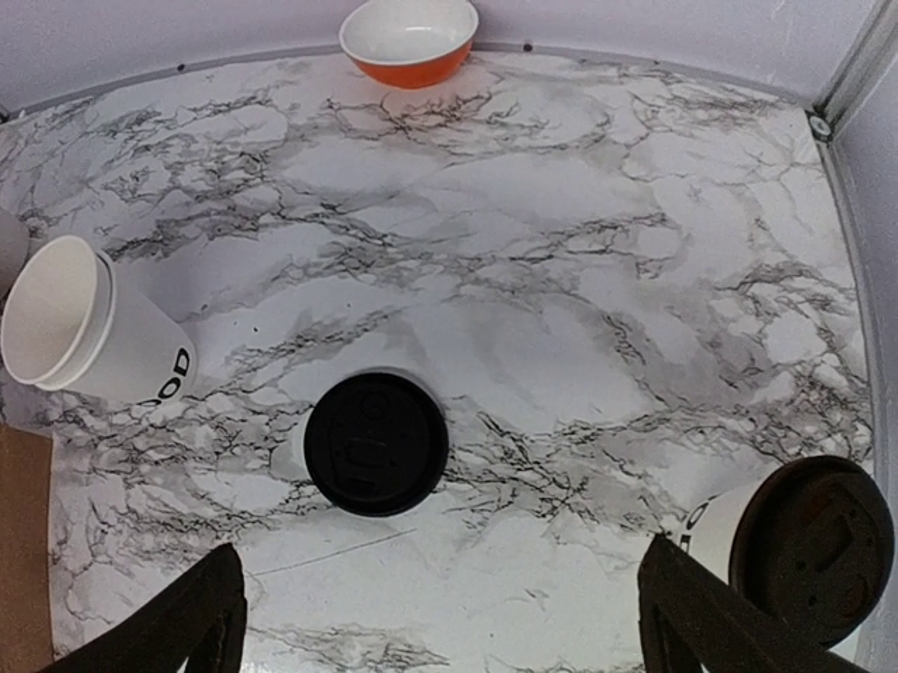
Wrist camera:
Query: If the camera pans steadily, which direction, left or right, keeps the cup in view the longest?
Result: Right
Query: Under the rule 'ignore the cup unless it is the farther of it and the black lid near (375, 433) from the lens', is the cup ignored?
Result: Yes
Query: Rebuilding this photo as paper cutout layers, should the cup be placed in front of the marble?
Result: Yes
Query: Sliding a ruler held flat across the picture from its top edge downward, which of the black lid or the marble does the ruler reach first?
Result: The marble
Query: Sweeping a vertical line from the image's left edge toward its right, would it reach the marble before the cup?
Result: Yes
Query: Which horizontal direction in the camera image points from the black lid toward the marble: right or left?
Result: Right
